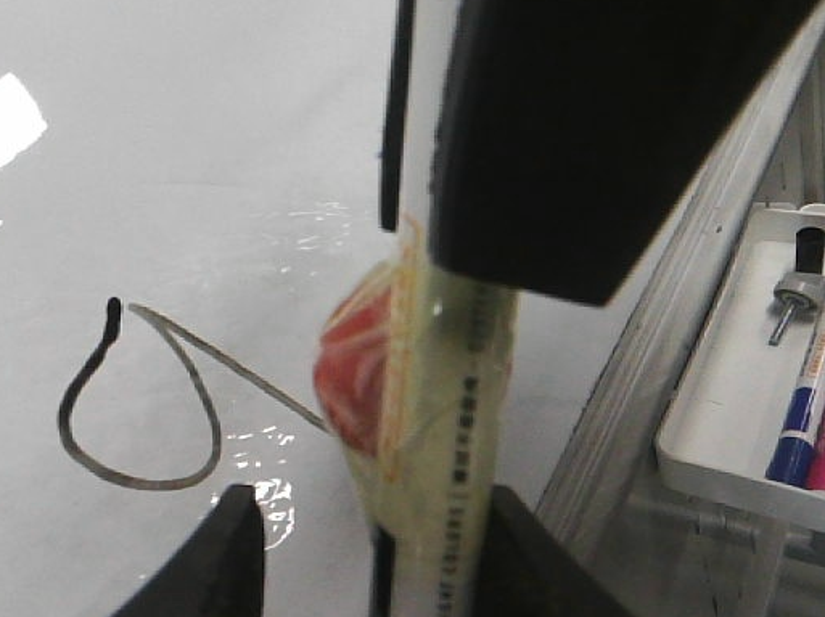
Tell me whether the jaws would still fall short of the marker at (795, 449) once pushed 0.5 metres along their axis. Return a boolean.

False

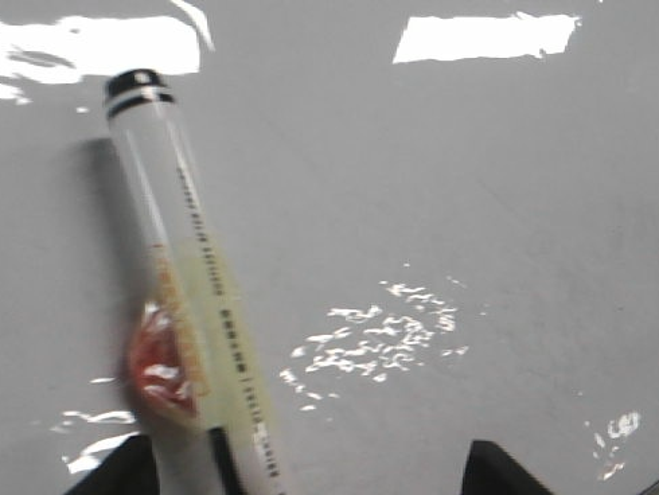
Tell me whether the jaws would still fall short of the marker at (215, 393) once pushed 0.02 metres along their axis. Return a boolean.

True

